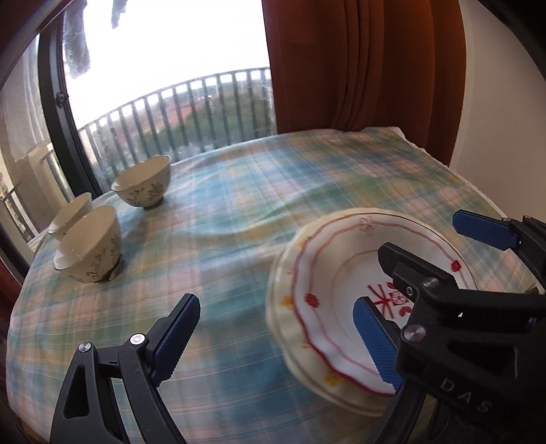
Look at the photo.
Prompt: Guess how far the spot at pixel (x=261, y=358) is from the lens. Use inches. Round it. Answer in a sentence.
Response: Seen from the camera, the spot at pixel (x=261, y=358) lies at a depth of 6 inches.

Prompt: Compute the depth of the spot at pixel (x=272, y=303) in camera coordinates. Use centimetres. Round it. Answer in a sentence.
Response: Relative to the camera, the spot at pixel (x=272, y=303) sits at a depth of 16 centimetres.

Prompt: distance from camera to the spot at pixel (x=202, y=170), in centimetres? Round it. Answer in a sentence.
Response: The distance from the camera to the spot at pixel (x=202, y=170) is 42 centimetres.

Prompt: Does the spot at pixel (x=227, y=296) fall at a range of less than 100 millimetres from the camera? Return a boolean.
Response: false

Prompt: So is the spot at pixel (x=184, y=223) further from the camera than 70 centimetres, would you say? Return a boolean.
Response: false

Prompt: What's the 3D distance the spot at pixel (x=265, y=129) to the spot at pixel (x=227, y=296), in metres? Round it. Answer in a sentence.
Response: The Euclidean distance from the spot at pixel (x=265, y=129) to the spot at pixel (x=227, y=296) measures 0.61 metres.

